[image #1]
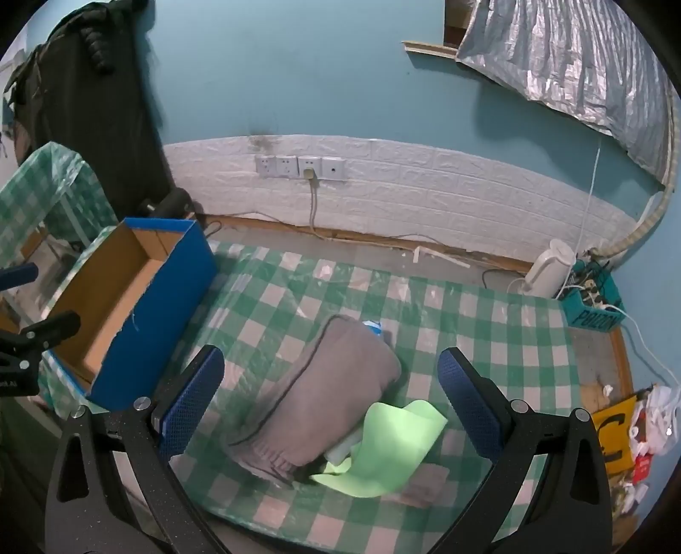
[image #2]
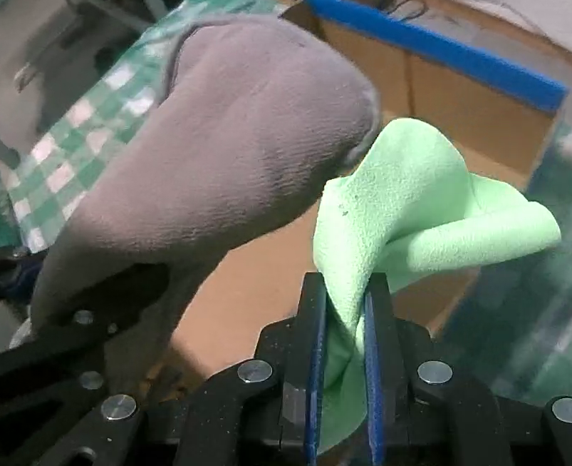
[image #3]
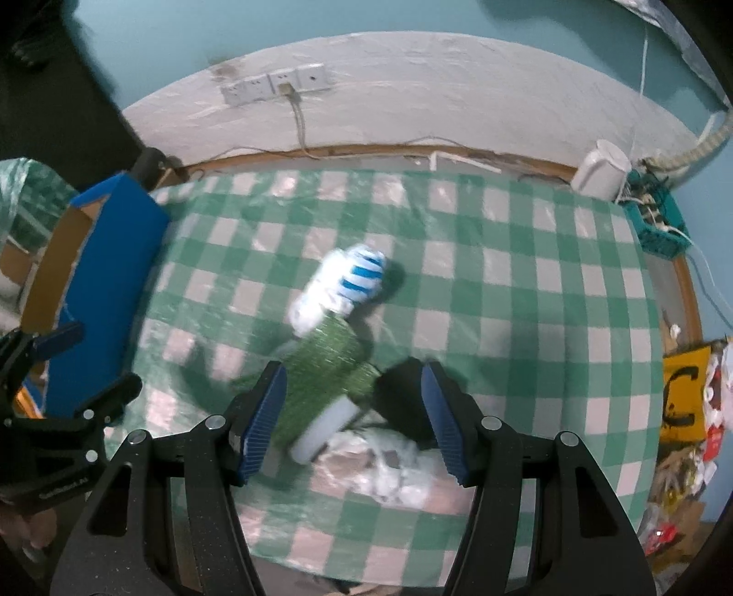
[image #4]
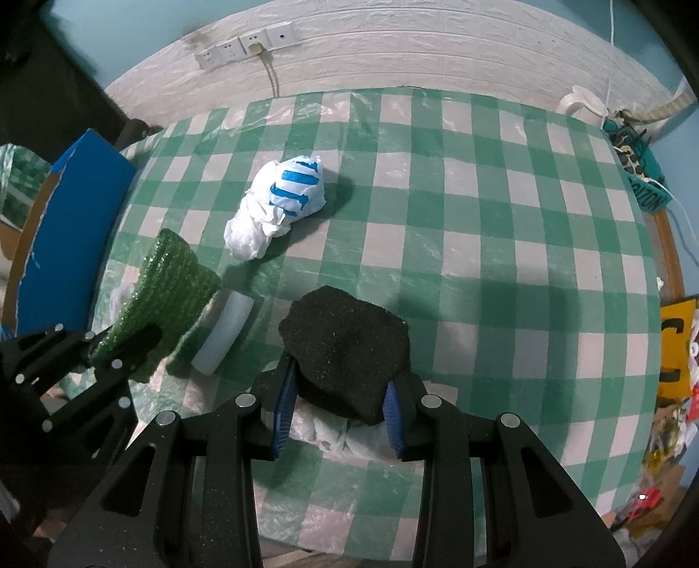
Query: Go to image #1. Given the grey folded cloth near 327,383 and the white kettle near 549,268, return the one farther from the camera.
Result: the white kettle
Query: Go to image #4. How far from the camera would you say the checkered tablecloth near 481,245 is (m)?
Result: 0.184m
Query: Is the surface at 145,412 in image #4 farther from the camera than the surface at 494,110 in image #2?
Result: no
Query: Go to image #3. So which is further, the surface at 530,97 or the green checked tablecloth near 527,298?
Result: the surface at 530,97
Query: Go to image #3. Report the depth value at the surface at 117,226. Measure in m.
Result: 0.246m
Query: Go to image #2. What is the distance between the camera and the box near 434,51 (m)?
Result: 0.275m
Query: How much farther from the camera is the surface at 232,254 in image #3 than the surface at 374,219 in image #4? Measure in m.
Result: 0.082m
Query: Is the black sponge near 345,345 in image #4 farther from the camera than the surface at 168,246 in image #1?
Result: no
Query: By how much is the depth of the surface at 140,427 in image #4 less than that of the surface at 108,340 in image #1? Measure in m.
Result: 0.177m
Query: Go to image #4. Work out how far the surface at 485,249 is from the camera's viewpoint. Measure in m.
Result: 0.183m
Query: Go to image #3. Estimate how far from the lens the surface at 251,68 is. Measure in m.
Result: 0.564m
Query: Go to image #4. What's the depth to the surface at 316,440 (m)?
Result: 0.124m
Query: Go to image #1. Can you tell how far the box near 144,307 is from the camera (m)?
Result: 0.272m
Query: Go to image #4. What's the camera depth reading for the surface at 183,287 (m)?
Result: 0.157m
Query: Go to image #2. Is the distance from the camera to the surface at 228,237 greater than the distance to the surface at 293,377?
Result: yes
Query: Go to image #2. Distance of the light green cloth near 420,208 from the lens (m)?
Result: 0.114m
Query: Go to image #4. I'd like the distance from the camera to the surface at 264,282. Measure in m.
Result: 0.207m
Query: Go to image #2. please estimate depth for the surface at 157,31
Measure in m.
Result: 0.511m
